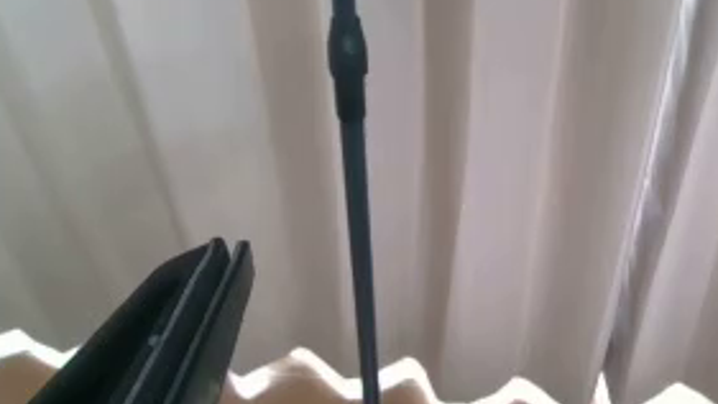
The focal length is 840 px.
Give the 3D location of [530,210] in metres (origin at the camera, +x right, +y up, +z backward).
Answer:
(0.241, -0.011, -1.156)

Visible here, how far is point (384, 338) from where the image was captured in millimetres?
1388

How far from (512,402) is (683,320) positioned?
34.9cm

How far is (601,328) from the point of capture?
122.2 centimetres

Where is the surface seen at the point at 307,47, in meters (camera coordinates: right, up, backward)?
(-0.054, 0.181, -1.038)

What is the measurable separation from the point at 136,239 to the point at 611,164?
28.69 inches

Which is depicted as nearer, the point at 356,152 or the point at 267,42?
the point at 356,152

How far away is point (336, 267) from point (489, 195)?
0.290 metres

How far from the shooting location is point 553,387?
1.377 m

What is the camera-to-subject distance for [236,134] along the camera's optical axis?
3.805 ft

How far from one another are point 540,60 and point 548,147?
13.6 centimetres

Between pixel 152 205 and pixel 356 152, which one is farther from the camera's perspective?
pixel 152 205

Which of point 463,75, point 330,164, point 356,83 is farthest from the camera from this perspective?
point 330,164

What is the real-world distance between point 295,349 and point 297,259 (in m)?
0.236

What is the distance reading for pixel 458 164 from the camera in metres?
1.076

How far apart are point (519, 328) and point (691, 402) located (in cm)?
35.4

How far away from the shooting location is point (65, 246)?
1410 mm

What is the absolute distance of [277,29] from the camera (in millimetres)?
1032

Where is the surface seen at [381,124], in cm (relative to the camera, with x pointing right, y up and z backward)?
(3.4, 9.8, -108.8)

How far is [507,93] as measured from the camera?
1.008 m

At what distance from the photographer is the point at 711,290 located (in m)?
1.208

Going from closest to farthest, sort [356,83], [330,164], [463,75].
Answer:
[356,83], [463,75], [330,164]

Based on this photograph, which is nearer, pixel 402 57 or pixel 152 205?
pixel 402 57
